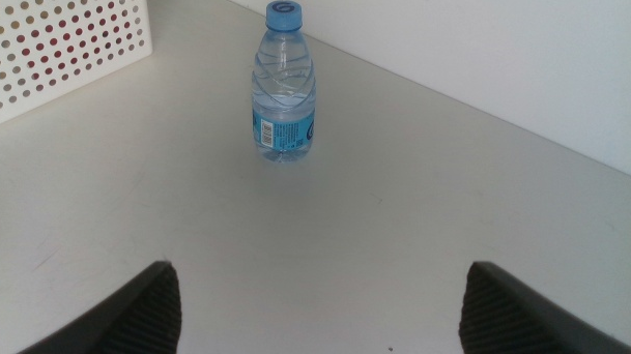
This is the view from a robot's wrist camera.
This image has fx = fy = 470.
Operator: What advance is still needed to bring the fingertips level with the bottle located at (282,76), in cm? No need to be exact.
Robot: 35 centimetres
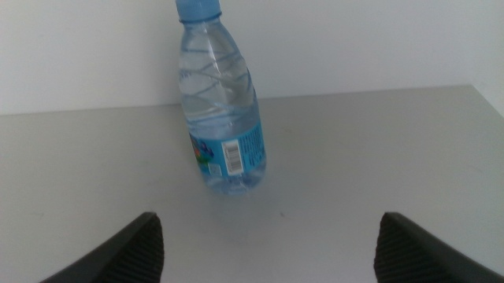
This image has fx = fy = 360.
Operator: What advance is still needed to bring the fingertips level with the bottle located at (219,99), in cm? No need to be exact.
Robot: 20 centimetres
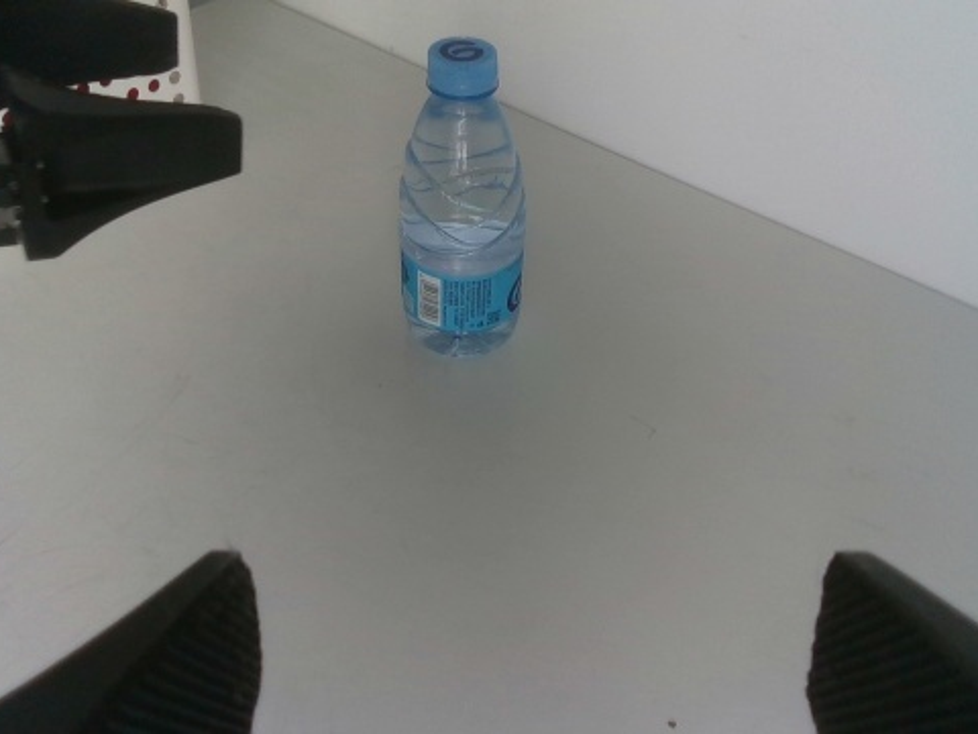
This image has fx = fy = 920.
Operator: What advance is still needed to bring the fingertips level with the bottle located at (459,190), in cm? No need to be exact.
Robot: 35 centimetres
